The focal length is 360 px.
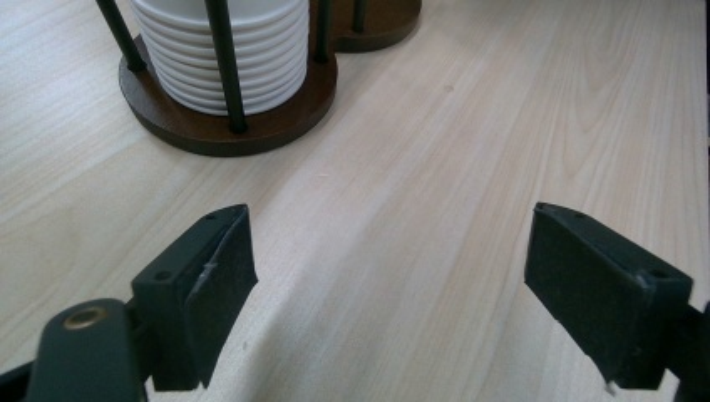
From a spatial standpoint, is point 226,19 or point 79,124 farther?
point 79,124

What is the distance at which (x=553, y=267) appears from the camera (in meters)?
0.072

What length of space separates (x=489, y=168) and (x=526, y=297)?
66 millimetres

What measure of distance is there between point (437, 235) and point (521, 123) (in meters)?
0.095

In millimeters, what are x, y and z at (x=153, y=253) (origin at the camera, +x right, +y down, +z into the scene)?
(-77, 21, 139)

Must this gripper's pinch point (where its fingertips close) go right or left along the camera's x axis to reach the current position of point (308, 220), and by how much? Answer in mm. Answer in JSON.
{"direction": "left", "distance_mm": 30}

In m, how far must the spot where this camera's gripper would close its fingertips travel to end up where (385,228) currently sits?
0.045

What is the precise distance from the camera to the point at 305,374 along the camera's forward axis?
0.123 meters

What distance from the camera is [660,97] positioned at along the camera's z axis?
23.4cm

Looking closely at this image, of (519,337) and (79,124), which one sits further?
(79,124)

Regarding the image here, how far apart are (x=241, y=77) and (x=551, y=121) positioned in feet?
0.562

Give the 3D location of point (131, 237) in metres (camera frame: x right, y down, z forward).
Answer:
(-0.087, 0.014, 0.141)

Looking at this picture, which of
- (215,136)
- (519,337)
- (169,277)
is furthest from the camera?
(215,136)

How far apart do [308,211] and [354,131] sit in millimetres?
53

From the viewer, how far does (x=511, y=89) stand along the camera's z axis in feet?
0.718

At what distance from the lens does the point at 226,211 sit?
0.093m

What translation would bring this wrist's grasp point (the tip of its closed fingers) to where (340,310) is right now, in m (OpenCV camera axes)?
(-0.016, 0.035, 0.024)

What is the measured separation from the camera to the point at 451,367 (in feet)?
0.427

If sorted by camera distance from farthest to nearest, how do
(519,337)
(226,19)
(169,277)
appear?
(519,337) → (226,19) → (169,277)

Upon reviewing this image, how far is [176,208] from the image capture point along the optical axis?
0.492 ft

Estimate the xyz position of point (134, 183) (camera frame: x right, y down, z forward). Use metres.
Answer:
(-0.094, -0.007, 0.154)

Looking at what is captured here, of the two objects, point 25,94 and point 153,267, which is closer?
point 153,267

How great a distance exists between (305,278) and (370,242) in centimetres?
3.1

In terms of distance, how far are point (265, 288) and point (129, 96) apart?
0.111m

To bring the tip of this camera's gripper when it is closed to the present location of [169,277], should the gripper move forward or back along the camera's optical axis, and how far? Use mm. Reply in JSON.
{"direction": "back", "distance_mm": 47}

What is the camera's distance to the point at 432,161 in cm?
18.1

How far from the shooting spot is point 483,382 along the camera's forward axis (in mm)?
129
